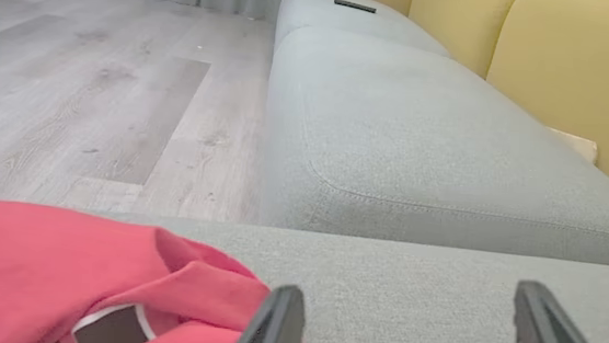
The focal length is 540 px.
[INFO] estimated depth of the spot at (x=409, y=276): 39 centimeters.
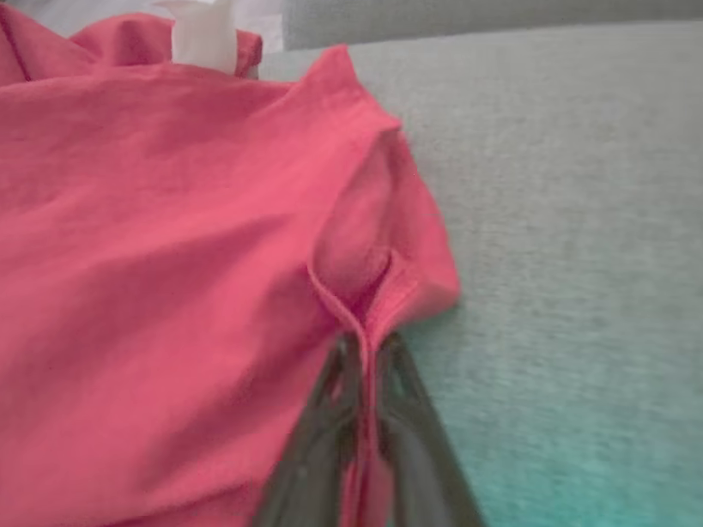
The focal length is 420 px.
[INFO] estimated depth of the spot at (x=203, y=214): 14 centimeters.
